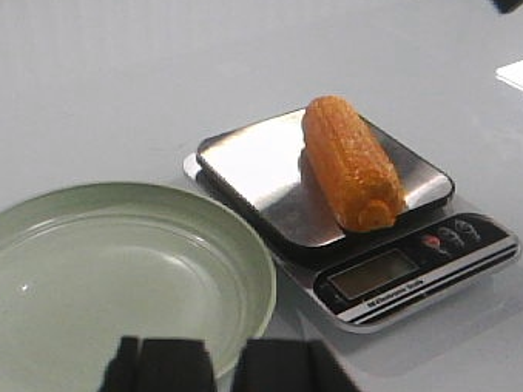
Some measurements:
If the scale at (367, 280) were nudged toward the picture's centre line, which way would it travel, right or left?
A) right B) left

B) left

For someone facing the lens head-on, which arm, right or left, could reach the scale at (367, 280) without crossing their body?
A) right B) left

B) left

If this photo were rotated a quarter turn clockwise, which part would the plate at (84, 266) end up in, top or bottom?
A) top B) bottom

A) top

